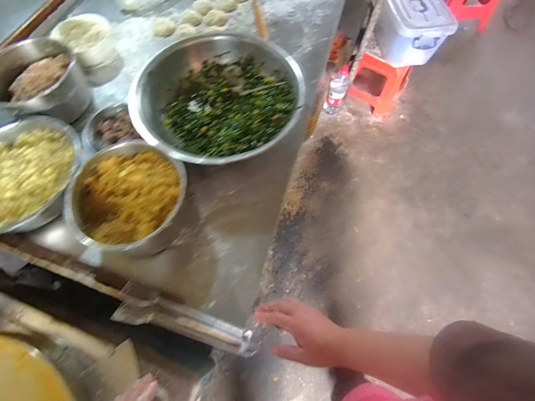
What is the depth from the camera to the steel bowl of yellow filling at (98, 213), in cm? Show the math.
Opposite edges: (63, 198), (184, 198)
Actual size parallel to the image plane ≈ 24.4 cm
Apparent size = 184 − 63 = 121 px
Focal length ≈ 290 px
Distance = focal length × actual size ÷ apparent size = 290 × 24.4 ÷ 121 = 58.5 cm
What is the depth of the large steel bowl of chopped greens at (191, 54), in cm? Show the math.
Opposite edges: (127, 100), (305, 100)
Actual size parallel to the image plane ≈ 42.9 cm
Apparent size = 305 − 127 = 178 px
Distance = focal length × actual size ÷ apparent size = 290 × 42.9 ÷ 178 = 69.9 cm
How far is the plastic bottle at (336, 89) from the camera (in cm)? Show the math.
Opposite edges: (347, 64), (328, 114)
Actual size parallel to the image plane ≈ 28.8 cm
Apparent size = √((347 − 328)² + (114 − 64)²) = 53 px
Distance = focal length × actual size ÷ apparent size = 290 × 28.8 ÷ 53 = 157.6 cm
